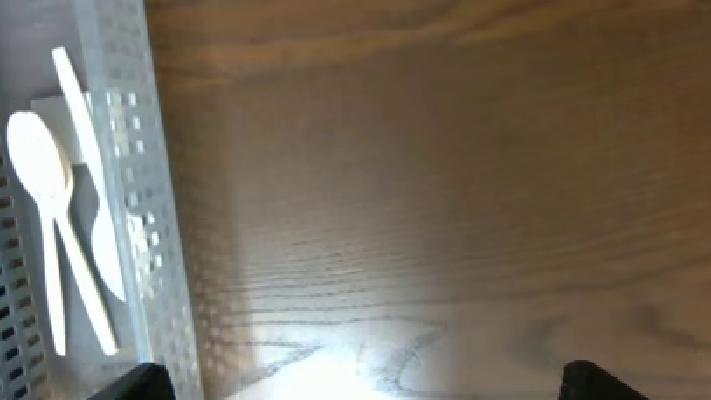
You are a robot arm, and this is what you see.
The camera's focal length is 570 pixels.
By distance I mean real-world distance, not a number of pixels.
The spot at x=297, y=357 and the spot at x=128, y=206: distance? About 0.157 m apart.
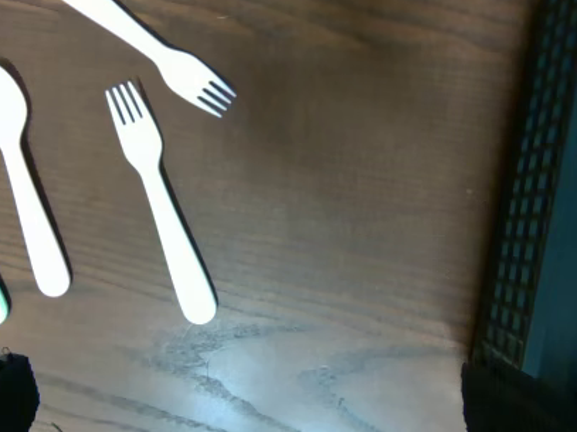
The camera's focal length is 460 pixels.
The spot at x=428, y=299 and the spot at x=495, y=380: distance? About 0.220 m apart.
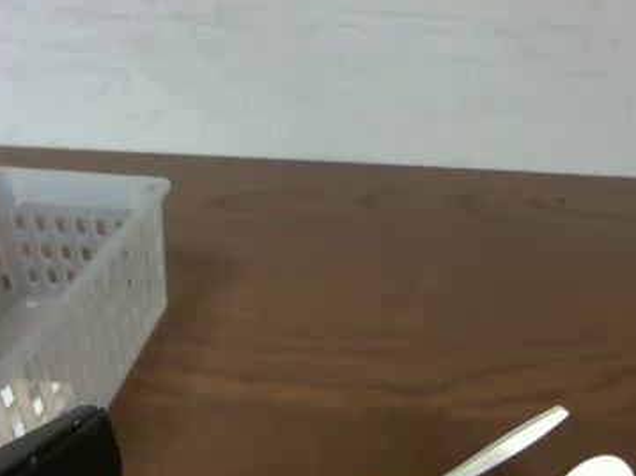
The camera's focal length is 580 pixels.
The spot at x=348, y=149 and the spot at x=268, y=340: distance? About 0.296 m apart.
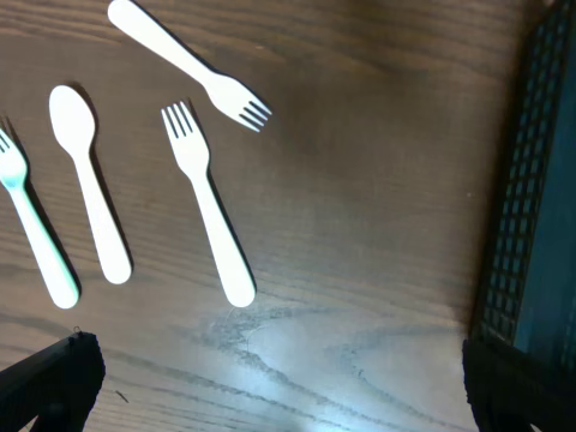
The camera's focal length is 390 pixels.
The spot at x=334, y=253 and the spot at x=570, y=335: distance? About 0.178 m apart.
